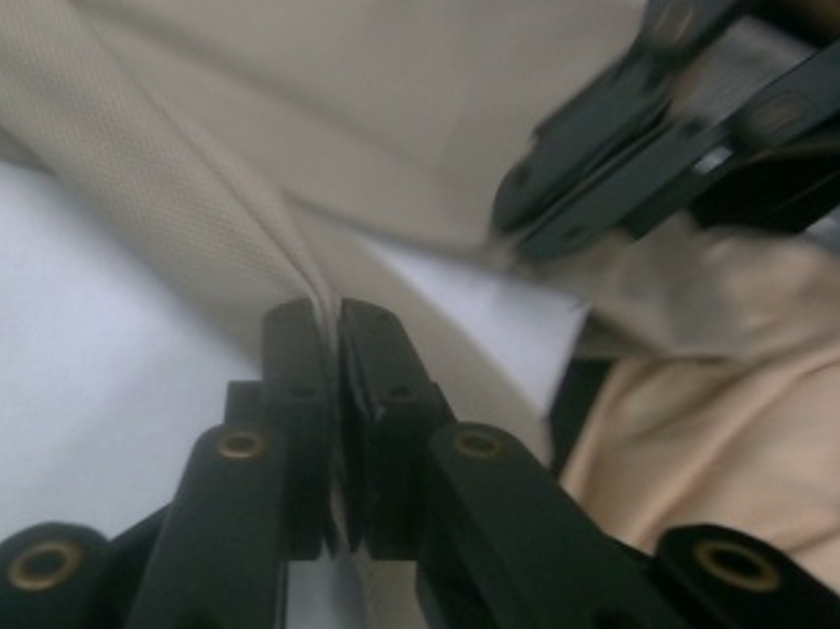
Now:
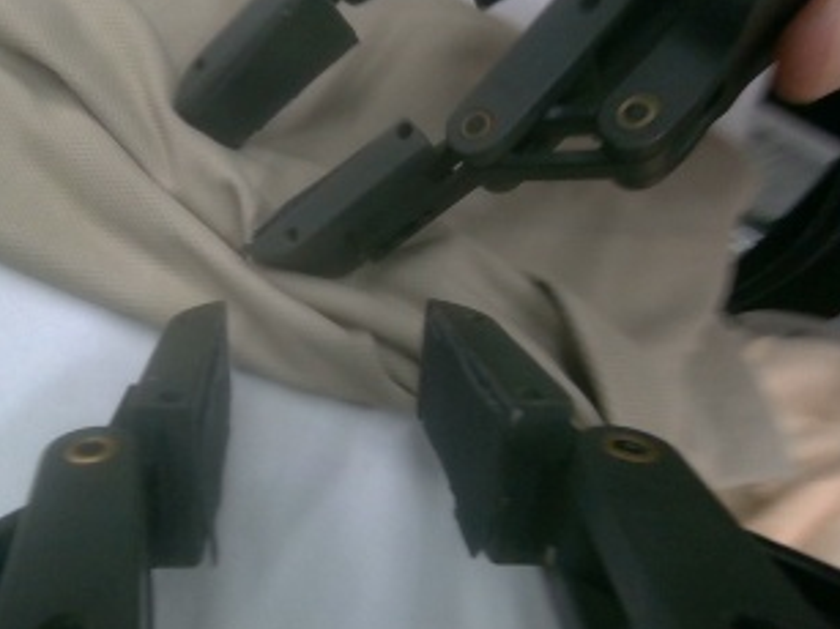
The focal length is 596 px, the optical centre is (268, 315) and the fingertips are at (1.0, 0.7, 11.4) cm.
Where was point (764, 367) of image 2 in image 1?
[726, 266]
